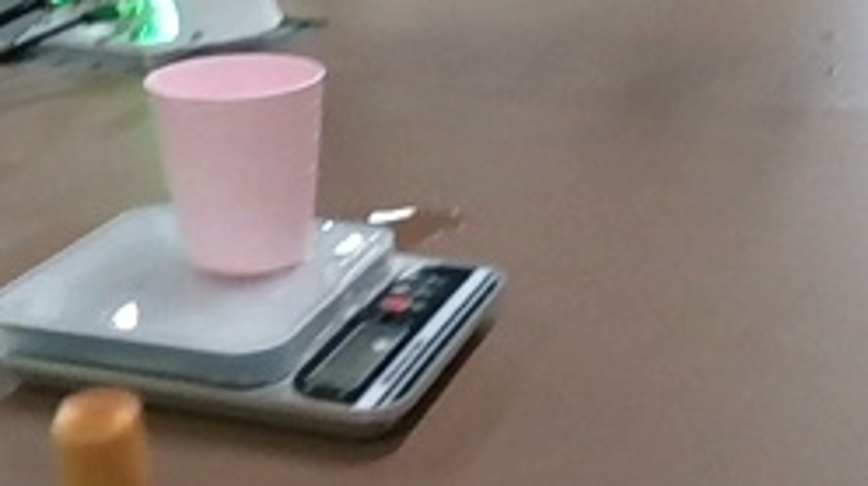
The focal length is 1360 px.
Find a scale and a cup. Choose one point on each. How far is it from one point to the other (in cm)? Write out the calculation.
Scale: pixel (337, 340), depth ≈ 56.2 cm
Cup: pixel (236, 113), depth ≈ 54.9 cm
Offset across the image ≈ 10.1 cm
Depth offset = 56.2 - 54.9 = 1.3 cm
Distance = √(offset across the image² + depth offset²) = √(10.1² + 1.3²) = 10.2 cm
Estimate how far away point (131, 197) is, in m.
0.81
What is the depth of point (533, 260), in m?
0.69
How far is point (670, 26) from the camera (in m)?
1.13
